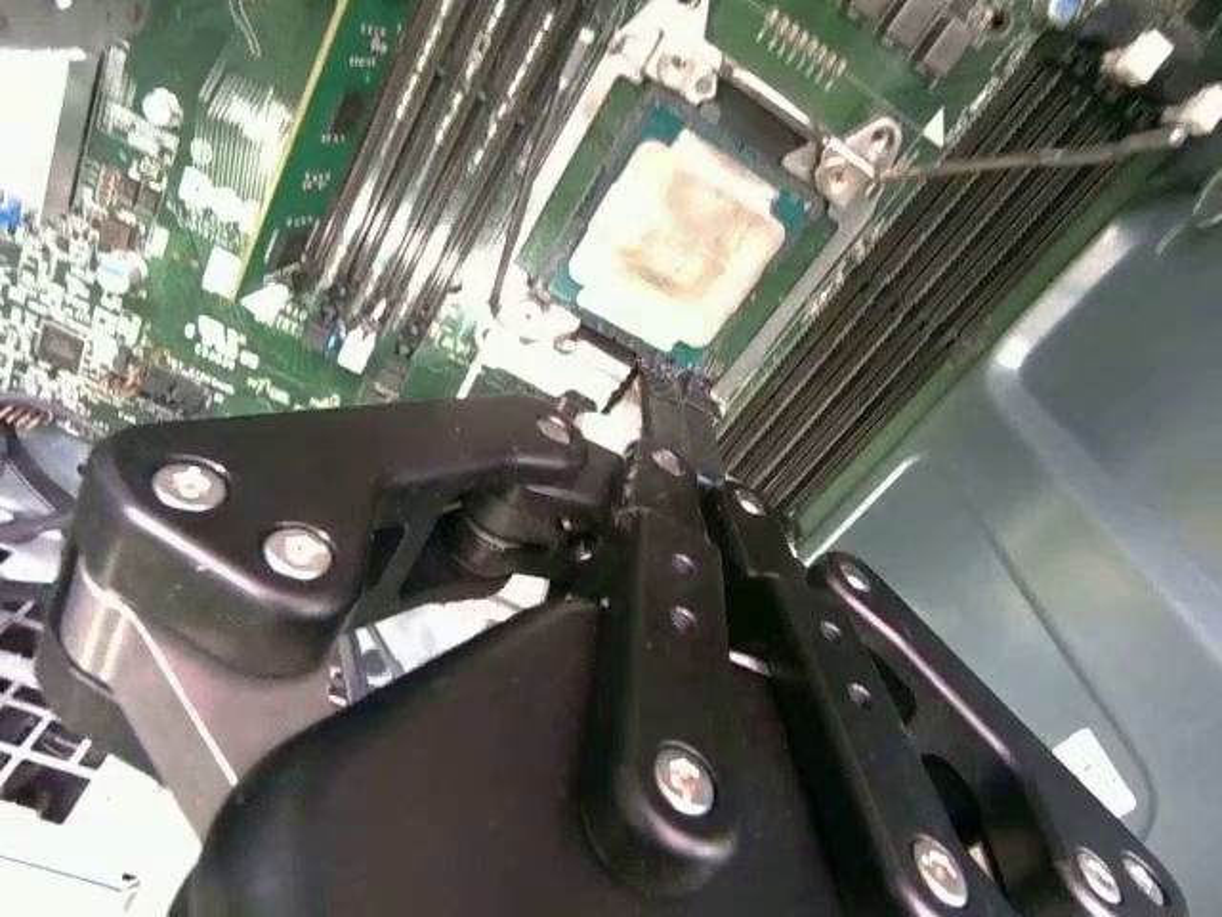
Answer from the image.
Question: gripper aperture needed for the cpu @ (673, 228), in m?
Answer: About 0.043 meters across.

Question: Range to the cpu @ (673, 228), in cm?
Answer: About 18.3 centimeters from the camera.

